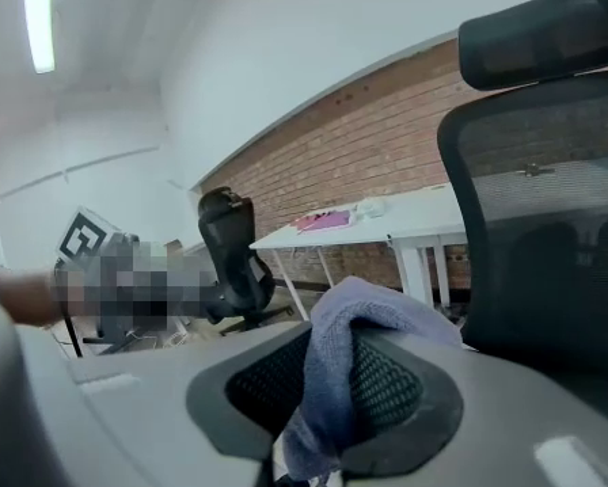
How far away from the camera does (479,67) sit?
203 mm

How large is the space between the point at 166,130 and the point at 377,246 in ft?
10.130

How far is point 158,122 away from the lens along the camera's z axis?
2.302 metres

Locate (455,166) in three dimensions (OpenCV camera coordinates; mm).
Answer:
(294, -150, 321)

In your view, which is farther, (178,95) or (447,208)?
(178,95)

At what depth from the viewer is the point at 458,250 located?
36.95 inches

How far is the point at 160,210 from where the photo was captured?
8.015 feet

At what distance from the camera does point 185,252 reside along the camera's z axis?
2.339m

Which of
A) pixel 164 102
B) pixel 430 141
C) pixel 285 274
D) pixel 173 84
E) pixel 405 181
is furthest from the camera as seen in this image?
pixel 164 102

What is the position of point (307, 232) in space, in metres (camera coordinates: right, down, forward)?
(0.015, -0.049, 0.933)

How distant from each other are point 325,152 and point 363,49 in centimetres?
63.1

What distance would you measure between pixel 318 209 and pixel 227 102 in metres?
1.147

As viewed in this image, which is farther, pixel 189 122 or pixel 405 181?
pixel 189 122

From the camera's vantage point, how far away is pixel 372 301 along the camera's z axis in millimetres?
94

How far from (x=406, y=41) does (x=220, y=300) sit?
5.386ft

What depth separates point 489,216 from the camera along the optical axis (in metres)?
0.283

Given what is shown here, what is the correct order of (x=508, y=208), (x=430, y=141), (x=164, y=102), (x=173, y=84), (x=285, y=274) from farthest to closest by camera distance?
1. (x=164, y=102)
2. (x=173, y=84)
3. (x=285, y=274)
4. (x=430, y=141)
5. (x=508, y=208)

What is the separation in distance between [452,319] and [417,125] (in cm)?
103.8

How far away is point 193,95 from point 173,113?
69.6cm

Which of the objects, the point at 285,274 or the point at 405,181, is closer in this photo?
the point at 405,181

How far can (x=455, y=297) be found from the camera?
1.029 m

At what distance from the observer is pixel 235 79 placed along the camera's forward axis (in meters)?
1.252

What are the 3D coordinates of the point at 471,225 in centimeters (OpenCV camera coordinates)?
(31.7, -2.9, 31.6)
